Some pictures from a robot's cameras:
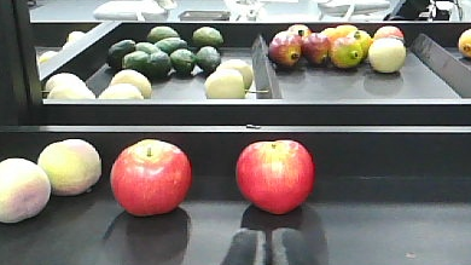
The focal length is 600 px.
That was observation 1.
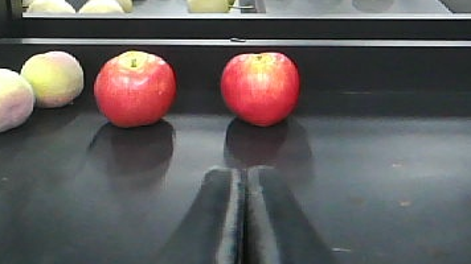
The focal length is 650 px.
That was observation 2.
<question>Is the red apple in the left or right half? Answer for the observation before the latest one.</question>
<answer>Left.</answer>
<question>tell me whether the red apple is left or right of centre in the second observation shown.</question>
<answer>Left.</answer>
